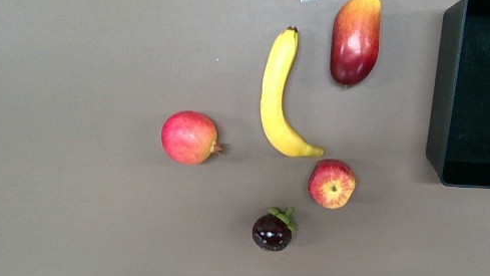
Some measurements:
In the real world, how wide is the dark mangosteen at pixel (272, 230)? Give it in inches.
2.5in

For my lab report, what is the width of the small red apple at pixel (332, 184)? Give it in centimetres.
6.4cm

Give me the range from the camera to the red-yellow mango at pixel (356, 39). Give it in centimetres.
50.2cm

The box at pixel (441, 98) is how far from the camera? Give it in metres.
0.519m

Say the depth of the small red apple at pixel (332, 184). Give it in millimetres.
546mm

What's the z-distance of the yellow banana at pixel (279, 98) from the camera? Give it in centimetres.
54.9cm

